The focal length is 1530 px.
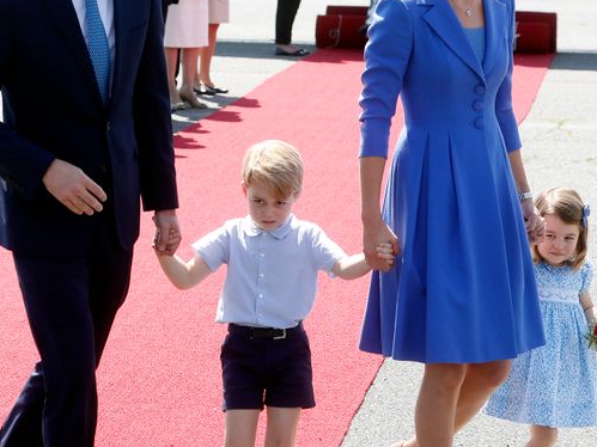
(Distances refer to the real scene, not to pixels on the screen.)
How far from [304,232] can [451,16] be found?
707 mm

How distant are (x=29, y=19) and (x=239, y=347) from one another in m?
1.05

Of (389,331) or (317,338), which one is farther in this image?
(317,338)

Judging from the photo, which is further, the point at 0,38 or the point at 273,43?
the point at 273,43

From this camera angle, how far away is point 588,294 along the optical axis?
177 inches

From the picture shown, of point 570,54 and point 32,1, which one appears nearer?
point 32,1

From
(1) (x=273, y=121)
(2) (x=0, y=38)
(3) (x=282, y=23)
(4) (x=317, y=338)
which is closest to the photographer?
(2) (x=0, y=38)

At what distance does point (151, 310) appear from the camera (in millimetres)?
6577

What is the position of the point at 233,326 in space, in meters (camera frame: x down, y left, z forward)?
(0.28, 0.18, 4.19)

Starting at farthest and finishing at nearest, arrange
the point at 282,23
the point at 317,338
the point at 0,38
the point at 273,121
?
the point at 282,23
the point at 273,121
the point at 317,338
the point at 0,38

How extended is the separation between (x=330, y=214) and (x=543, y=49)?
287 inches

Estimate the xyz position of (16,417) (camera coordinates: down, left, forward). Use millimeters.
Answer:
(532, 773, 4187)

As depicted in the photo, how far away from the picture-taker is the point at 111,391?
18.1ft

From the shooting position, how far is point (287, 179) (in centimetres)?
411

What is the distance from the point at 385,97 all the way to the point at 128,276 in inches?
32.8

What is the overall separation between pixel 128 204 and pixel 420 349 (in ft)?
2.81

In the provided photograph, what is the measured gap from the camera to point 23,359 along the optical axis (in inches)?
231

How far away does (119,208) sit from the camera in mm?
3919

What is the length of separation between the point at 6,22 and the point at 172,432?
1816 millimetres

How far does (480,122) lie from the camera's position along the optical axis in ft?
13.4

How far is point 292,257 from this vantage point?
4.18 metres

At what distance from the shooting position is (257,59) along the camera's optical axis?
1441cm

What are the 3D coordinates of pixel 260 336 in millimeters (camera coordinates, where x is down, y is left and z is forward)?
(306, 104, 4149)
